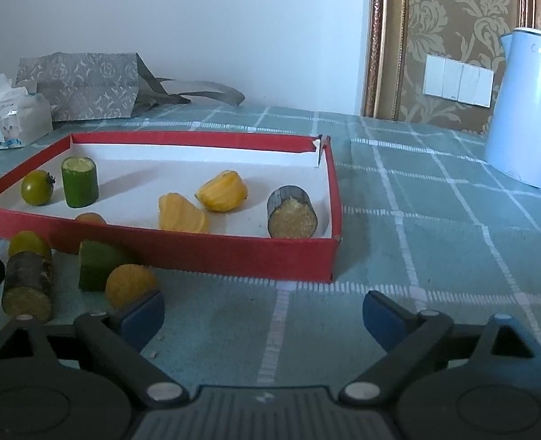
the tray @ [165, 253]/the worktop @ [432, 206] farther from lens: the worktop
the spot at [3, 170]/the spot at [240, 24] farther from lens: the spot at [240, 24]
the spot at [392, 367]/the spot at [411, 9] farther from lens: the spot at [411, 9]
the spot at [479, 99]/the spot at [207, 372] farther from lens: the spot at [479, 99]
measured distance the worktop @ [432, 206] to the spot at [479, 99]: 509mm
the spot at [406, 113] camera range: 673mm
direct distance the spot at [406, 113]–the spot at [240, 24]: 436mm
